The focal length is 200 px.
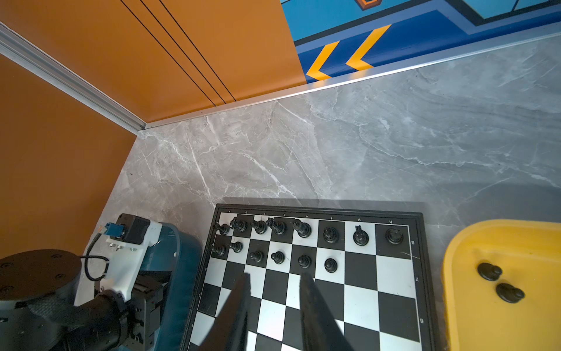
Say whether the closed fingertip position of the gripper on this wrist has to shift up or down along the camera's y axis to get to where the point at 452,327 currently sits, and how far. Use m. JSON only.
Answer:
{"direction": "down", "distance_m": 0.067}

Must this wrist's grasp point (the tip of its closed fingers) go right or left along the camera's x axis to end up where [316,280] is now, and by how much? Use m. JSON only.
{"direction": "right", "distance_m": 0.056}

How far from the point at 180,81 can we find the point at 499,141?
2.023 ft

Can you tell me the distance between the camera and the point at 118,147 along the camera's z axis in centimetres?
64.8

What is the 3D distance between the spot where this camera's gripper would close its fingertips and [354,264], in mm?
186

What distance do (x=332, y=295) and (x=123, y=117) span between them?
77.2 centimetres

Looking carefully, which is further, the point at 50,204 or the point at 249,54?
the point at 50,204

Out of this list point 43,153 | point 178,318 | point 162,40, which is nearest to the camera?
point 178,318

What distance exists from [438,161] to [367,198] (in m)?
0.102

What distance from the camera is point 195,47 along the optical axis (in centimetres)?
42.3

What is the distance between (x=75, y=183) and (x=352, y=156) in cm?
71.9

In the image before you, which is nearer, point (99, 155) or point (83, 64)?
point (83, 64)

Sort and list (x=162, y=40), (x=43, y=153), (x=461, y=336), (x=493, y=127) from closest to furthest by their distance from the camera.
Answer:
1. (x=461, y=336)
2. (x=493, y=127)
3. (x=162, y=40)
4. (x=43, y=153)

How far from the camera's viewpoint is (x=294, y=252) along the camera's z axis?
0.276m

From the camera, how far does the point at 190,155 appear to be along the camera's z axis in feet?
1.631

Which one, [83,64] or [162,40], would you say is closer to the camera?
[162,40]

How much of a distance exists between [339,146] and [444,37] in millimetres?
248

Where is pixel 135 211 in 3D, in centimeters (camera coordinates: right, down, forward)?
(-35.1, 9.9, 50.0)

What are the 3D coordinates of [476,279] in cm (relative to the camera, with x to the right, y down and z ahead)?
(21.0, 10.6, 20.3)

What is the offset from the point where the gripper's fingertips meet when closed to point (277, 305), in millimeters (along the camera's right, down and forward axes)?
(5, 116, 163)

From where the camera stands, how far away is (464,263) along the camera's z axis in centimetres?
21.1

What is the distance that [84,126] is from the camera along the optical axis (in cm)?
57.6

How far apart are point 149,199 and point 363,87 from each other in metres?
0.541

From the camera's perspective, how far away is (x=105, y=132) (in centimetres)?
62.0

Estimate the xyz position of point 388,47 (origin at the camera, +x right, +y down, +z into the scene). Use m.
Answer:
(0.211, -0.210, 0.360)

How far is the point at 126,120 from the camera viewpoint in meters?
0.662

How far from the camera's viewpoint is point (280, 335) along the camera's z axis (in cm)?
24.2
